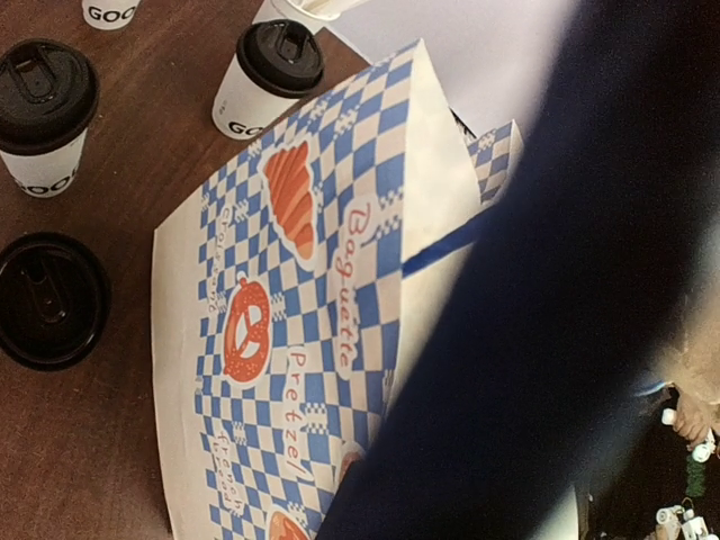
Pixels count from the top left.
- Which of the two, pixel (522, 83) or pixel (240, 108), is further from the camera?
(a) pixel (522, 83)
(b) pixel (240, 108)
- a
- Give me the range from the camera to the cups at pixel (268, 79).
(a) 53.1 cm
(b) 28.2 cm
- b
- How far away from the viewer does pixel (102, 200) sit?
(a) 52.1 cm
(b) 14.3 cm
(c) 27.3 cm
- c
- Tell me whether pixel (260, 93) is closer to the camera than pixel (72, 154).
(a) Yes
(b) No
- b
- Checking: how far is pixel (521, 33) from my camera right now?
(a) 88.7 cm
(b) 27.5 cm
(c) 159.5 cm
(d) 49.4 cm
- d
